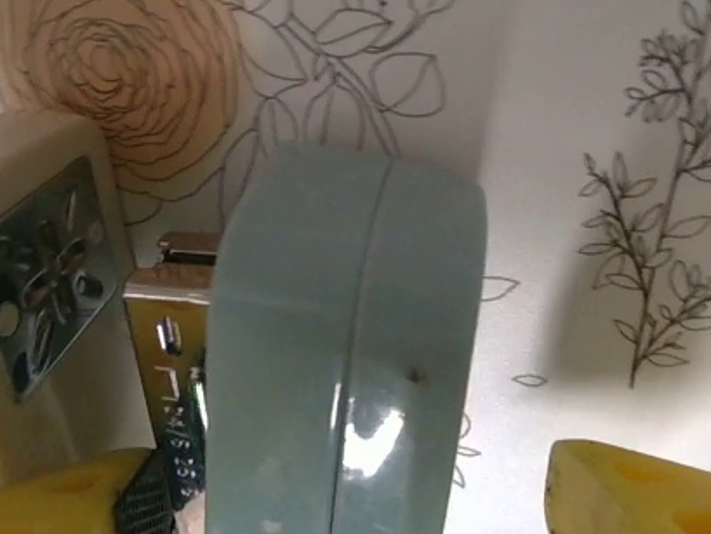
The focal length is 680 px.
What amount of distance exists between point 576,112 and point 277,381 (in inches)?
1.87

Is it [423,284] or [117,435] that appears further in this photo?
[117,435]

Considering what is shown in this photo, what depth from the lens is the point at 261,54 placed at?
86 millimetres

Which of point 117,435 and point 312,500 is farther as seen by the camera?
point 117,435

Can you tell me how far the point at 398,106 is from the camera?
8.6 centimetres

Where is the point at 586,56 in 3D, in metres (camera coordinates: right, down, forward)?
(0.027, -0.025, 0.078)

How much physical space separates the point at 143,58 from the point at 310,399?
51 mm

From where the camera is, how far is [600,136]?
82 millimetres

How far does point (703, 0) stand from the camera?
72mm

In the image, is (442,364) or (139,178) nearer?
(442,364)

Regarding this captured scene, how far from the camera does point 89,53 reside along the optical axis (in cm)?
9.0

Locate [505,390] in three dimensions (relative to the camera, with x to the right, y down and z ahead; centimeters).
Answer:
(2.3, 1.9, 10.6)

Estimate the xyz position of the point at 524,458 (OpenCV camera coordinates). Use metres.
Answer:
(0.027, 0.031, 0.113)

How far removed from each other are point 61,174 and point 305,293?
0.04 meters

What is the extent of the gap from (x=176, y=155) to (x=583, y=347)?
6.5 cm

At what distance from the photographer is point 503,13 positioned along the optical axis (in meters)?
0.08

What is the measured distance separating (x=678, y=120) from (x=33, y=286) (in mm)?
78

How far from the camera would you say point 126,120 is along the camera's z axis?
0.10m

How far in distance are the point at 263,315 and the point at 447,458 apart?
25 millimetres

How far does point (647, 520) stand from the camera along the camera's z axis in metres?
0.07

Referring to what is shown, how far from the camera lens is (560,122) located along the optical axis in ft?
0.27
